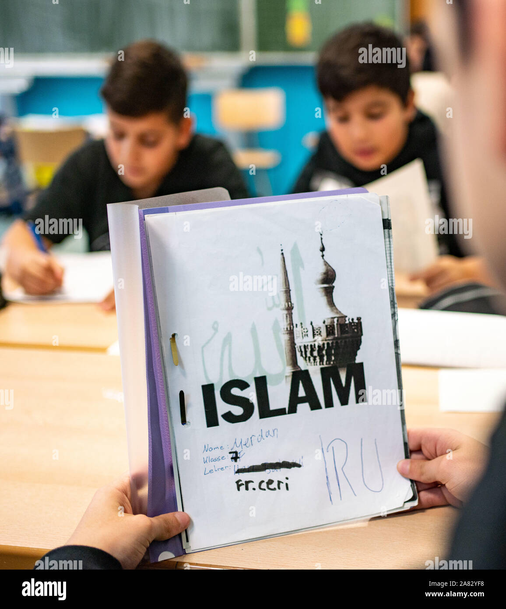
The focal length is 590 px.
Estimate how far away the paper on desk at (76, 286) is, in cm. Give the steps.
Endpoints: (4, 281), (113, 282)
Physical size ≈ 28.7 cm
Apparent size = √((113 - 4)² + (282 - 281)²) = 109 px
Depth = focal length · physical size / apparent size = 590 · 28.7 / 109 = 155.3 cm
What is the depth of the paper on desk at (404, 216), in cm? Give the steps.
Endpoints: (392, 172), (427, 267)
Physical size ≈ 25.0 cm
Apparent size = √((427 - 392)² + (267 - 172)²) = 101 px
Depth = focal length · physical size / apparent size = 590 · 25.0 / 101 = 146.0 cm
